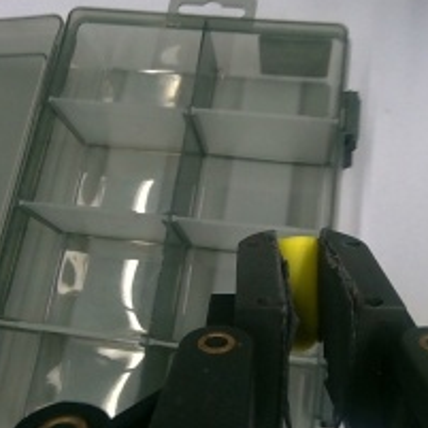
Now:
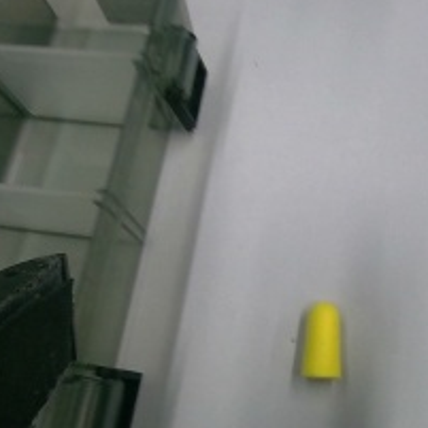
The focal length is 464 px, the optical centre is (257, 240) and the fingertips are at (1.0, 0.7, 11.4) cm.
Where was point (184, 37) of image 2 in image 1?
[357, 99]
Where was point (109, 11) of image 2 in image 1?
[267, 66]
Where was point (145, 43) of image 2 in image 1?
[337, 108]
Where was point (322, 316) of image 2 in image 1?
out of view
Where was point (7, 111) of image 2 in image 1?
[195, 151]
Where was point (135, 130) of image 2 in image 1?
[336, 178]
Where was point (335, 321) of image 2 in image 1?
out of view
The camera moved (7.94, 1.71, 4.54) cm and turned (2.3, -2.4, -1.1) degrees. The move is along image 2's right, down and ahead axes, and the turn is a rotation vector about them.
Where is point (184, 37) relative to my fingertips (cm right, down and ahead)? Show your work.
In image 1: (357, 99)
Lens distortion: small
With the camera's turn undone = (357, 99) rotated by (-2.3, 2.4, 1.1) degrees = (379, 120)
Disparity in x = 379 - 184 = 195 px
Pixels from centre = 379 - 257 = 122 px
Depth = (focal length · move right - pixels from centre · move ahead) / disparity = (464 · 7.94 - 122 · 4.54) / 195 = (3684.16 - 553.88) / 195 = 3130.28 / 195 = 16.1 cm
Right of the camera = (x - centre x) · depth / focal length = (184 - 257) · 16.1 / 464 = -2.5 cm
Down from the camera = (y - centre y) · depth / focal length = (37 - 240) · 16.1 / 464 = -7.0 cm
Offset = (right, down, depth) - fingertips = (-2.5, -7.0, 16.1) - (1.0, 0.7, 11.4) = (-3.5, -7.7, 4.7) cm
Between the fingers? no
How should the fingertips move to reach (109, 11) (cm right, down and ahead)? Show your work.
In image 1: (267, 66)
Lens distortion: small
With the camera's turn undone = (267, 66) rotated by (-2.3, 2.4, 1.1) degrees = (289, 87)
Disparity in x = 289 - 109 = 180 px
Pixels from centre = 289 - 257 = 32 px
Depth = (focal length · move right - pixels from centre · move ahead) / disparity = (464 · 7.94 - 32 · 4.54) / 180 = (3684.16 - 145.28) / 180 = 3538.88 / 180 = 19.7 cm
Right of the camera = (x - centre x) · depth / focal length = (109 - 257) · 19.7 / 464 = -6.3 cm
Down from the camera = (y - centre y) · depth / focal length = (11 - 240) · 19.7 / 464 = -9.7 cm
Offset = (right, down, depth) - fingertips = (-6.3, -9.7, 19.7) - (1.0, 0.7, 11.4) = (-7.3, -10.4, 8.3) cm
Between the fingers? no
